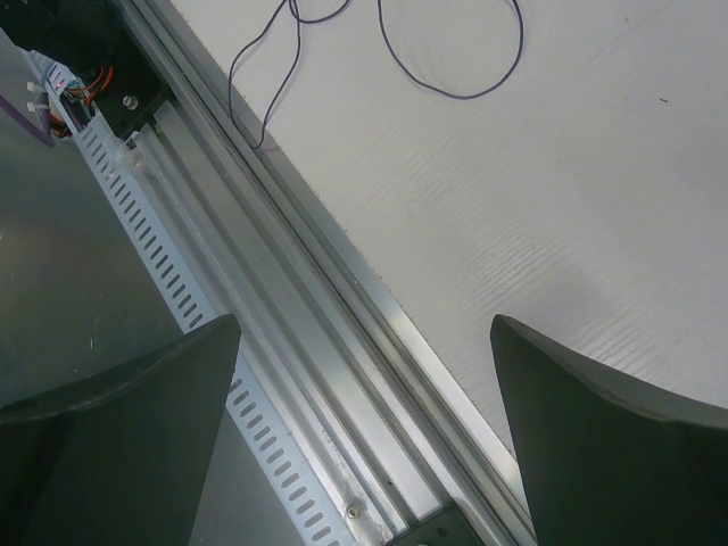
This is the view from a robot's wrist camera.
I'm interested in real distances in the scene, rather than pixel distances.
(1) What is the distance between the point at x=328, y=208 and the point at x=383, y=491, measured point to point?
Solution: 20.8 cm
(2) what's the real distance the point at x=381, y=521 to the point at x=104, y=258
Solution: 34.0 cm
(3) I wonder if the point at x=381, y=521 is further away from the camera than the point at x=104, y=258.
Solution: No
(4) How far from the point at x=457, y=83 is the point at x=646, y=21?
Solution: 11.6 cm
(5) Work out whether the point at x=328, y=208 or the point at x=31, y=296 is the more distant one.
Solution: The point at x=31, y=296
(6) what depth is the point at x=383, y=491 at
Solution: 30.7 cm
